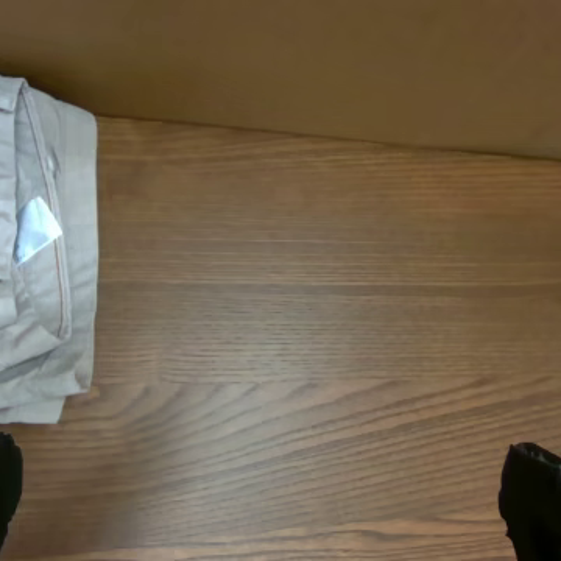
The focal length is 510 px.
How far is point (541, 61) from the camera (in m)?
0.435
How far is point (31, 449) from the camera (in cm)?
38.9
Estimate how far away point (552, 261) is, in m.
0.565
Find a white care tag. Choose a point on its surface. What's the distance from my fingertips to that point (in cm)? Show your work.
Where the fingertips would meet: pixel (260, 461), depth ≈ 9.5 cm
White care tag: pixel (38, 232), depth ≈ 39.1 cm
Forward = object depth - fingertip depth = 39.1 - 9.5 = 29.6 cm
Right of the fingertips ≈ -17.5 cm
Down from the fingertips ≈ -7.2 cm
Straight-line distance = sqrt(forward^2 + right^2 + down^2) = sqrt(29.6^2 + (-17.5)^2 + (-7.2)^2) = 35.1 cm
